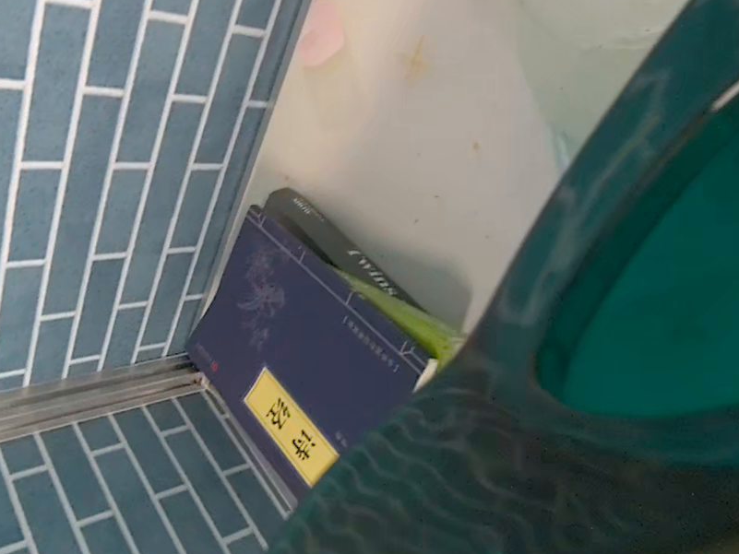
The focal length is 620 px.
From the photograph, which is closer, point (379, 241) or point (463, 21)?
point (463, 21)

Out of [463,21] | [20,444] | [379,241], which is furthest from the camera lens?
[20,444]

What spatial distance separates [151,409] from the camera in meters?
0.645

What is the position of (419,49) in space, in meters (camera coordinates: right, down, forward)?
(0.031, -0.151, 0.452)

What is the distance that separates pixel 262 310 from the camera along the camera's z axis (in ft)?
1.555

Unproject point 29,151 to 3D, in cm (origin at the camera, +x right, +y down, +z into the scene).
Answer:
(-26.1, -8.9, 42.5)

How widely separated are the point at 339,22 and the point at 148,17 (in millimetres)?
154

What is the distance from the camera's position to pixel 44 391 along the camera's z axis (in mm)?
580

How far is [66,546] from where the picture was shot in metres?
0.499

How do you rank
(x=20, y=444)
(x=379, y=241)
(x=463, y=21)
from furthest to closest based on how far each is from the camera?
(x=20, y=444)
(x=379, y=241)
(x=463, y=21)

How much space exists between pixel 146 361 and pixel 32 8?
40.5 cm

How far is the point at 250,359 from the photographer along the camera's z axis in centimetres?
47.5

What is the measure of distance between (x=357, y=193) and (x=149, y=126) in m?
0.181

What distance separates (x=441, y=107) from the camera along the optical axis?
17.58 inches

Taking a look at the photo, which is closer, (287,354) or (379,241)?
(287,354)

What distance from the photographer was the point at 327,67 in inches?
20.00

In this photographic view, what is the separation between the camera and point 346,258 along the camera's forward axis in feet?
1.591

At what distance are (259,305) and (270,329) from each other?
2.1cm

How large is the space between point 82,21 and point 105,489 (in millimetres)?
395

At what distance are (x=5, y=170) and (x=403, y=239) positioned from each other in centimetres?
30.7

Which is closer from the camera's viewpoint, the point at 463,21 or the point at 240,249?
the point at 463,21

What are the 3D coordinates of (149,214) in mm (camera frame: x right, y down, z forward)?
(-208, -54, 551)

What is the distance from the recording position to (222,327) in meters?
0.496
